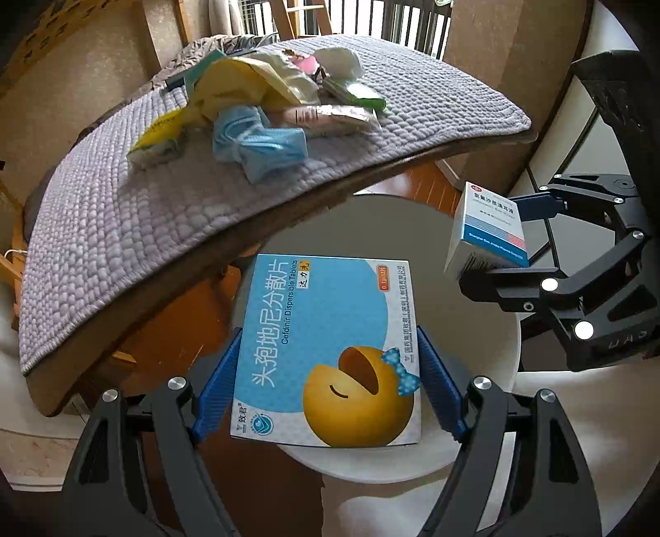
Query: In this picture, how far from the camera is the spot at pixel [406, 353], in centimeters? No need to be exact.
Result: 9 centimeters
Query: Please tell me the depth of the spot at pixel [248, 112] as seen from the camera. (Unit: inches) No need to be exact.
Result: 6 inches
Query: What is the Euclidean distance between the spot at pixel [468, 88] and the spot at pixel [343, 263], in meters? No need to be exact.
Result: 0.34 meters
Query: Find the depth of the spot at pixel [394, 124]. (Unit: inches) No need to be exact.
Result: 7 inches
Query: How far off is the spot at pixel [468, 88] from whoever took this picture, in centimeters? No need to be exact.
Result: 24 centimeters
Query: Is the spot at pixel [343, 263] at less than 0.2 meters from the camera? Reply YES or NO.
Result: YES
